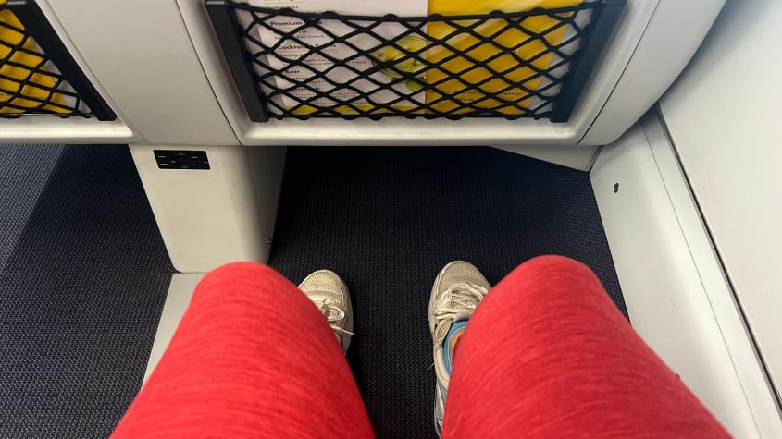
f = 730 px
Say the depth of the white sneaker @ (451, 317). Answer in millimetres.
The depth of the white sneaker @ (451, 317) is 921 mm.
